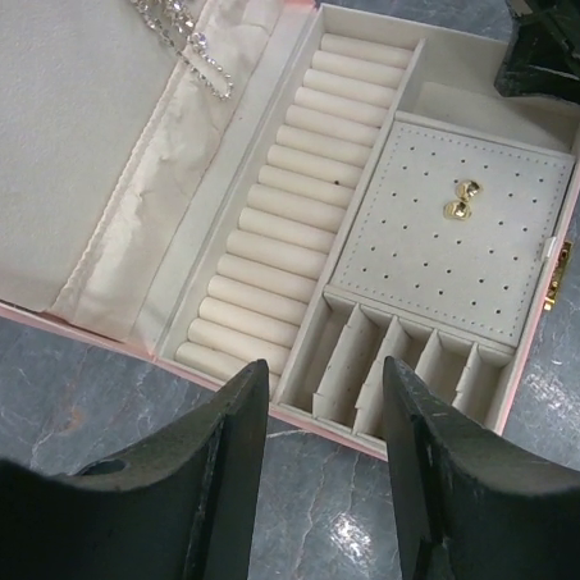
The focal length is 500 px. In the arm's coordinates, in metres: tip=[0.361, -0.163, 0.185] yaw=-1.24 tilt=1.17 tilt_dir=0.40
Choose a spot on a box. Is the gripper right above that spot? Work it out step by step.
Box: at (327, 223)
Where the gripper would land: (361, 404)
Error right in the picture: about -0.017 m
Error up in the picture: about 0.097 m
Picture right, in the arm's axes = (cos(yaw), sin(yaw)) = (cos(-1.24), sin(-1.24)) = (0.325, -0.946)
Picture up, in the arm's axes = (-sin(yaw), cos(yaw)) = (0.946, 0.325)
Move = error right * picture right + error up * picture up = -0.017 * (0.325, -0.946) + 0.097 * (0.946, 0.325) = (0.086, 0.048) m
Goal = tip + move = (0.361, -0.163) + (0.086, 0.048) = (0.447, -0.115) m
Length of the move = sqrt(0.086^2 + 0.048^2) = 0.098 m
Lined up (within 0.02 m)? 0.098 >= 0.02, so no
